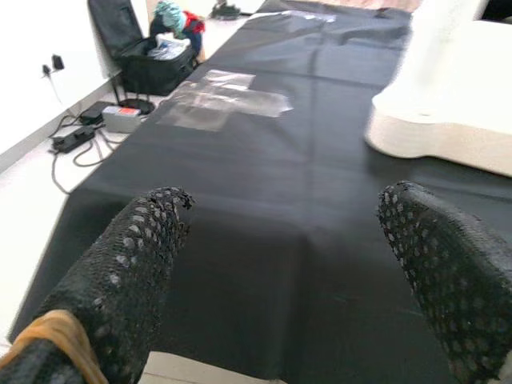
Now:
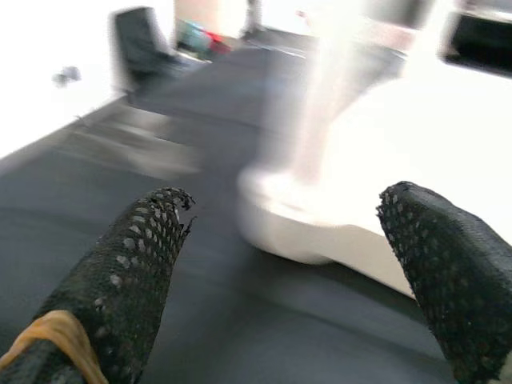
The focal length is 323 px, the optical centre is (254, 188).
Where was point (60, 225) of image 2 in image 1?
[239, 139]
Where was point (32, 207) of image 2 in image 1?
[208, 131]
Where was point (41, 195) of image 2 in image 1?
[206, 124]
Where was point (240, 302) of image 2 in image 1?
[394, 170]
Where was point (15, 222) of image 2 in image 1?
[205, 140]
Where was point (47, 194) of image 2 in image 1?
[209, 123]
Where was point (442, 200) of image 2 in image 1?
on the gripper
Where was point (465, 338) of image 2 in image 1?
on the gripper
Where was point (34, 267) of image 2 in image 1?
[245, 163]
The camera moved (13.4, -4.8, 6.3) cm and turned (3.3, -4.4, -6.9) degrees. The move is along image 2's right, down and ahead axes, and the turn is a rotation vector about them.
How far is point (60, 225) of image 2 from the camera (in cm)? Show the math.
Match in image 1: (239, 139)
Lens distortion: small
Without the rotation = (239, 139) rotated by (-3.3, 4.4, 6.9) degrees = (269, 158)
Shift in x = 269 - 60 = 209 px
Pixels from centre = 269 - 254 = 15 px
Depth = (focal length · move right - pixels from centre · move ahead) / shift = (323 · 13.4 - 15 · 6.3) / 209 = (4328.2 - 94.5) / 209 = 4233.7 / 209 = 20.3 cm
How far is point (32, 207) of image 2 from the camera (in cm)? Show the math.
Match in image 1: (208, 131)
Lens distortion: small
Without the rotation = (208, 131) rotated by (-3.3, 4.4, 6.9) degrees = (239, 147)
Shift in x = 239 - 32 = 207 px
Pixels from centre = 239 - 254 = -15 px
Depth = (focal length · move right - pixels from centre · move ahead) / shift = (323 · 13.4 - (-15) · 6.3) / 207 = (4328.2 - (-94.5)) / 207 = 4422.7 / 207 = 21.4 cm
